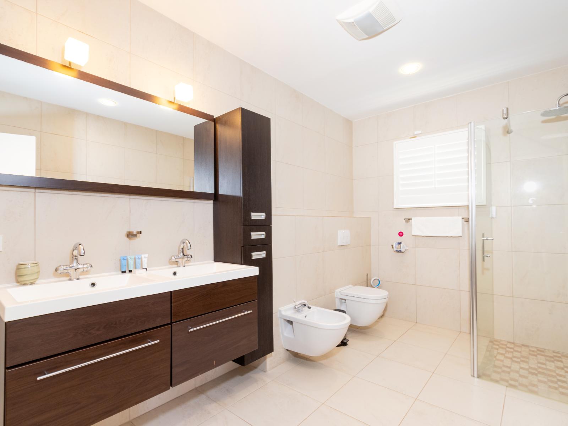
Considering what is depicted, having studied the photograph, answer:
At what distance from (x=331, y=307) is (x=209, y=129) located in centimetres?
201

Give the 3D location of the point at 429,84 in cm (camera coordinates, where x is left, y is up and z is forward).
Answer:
(-145, 128, 290)

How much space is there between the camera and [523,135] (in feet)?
6.93

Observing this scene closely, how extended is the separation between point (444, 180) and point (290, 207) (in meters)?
1.69

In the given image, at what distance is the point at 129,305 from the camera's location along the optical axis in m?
1.27

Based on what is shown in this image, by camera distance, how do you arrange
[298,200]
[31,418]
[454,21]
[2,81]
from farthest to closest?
[298,200] > [454,21] > [2,81] > [31,418]

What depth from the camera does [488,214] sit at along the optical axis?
7.23 feet

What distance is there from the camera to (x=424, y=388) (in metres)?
1.97

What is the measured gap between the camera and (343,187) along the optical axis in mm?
3596

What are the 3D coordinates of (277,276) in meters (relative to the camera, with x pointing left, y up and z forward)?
(0.05, -0.52, 2.35)

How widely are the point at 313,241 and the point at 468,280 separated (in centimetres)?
168

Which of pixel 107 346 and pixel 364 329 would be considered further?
pixel 364 329

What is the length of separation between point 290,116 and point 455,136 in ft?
5.68

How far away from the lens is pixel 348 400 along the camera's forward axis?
184 centimetres

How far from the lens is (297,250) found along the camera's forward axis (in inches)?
101

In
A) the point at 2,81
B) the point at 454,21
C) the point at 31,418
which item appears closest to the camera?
the point at 31,418

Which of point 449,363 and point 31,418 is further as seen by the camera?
point 449,363

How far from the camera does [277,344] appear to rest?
2328 mm

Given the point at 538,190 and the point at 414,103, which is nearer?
the point at 538,190

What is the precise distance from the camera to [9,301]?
1.06m

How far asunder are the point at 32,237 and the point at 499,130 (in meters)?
3.04

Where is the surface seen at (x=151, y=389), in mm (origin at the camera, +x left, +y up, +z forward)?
(615, -816, 1342)

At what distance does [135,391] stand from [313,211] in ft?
7.15
